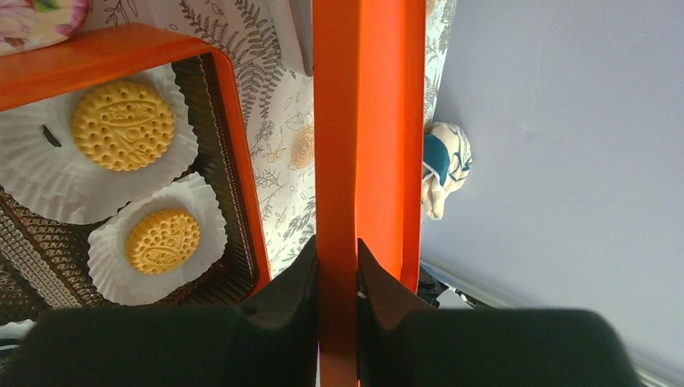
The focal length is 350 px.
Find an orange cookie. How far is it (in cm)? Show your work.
Position in the image: (122, 120)
Endpoints: (89, 92), (155, 158)
Apparent span = sqrt((155 - 89)**2 + (158 - 92)**2) = 93 px
Actual span ~ 4.6 cm
Depth = focal length * actual span / apparent span = 350 * 4.6 / 93 = 17.3 cm
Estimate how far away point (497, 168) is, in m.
0.710
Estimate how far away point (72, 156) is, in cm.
17.5
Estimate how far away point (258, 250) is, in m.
0.255
